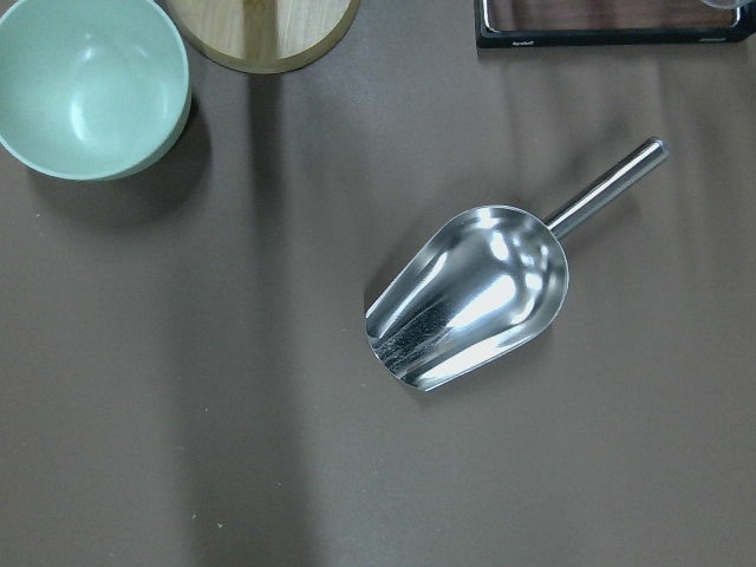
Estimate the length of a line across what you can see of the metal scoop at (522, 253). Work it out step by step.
Real size ≈ 8.5 cm
Edges: (498, 205), (553, 316)
Size in the image = √((553 − 498)² + (316 − 205)²) = 124 px
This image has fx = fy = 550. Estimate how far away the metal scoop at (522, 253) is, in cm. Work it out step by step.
Depth = focal length × real size / size in the image = 550 × 8.5 / 124 = 37.7 cm
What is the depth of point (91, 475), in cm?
39.6
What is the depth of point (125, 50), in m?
0.400
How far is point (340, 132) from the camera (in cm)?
41.5
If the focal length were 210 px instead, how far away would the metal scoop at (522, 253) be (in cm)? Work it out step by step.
Depth = focal length × real size / size in the image = 210 × 8.5 / 124 = 14.4 cm
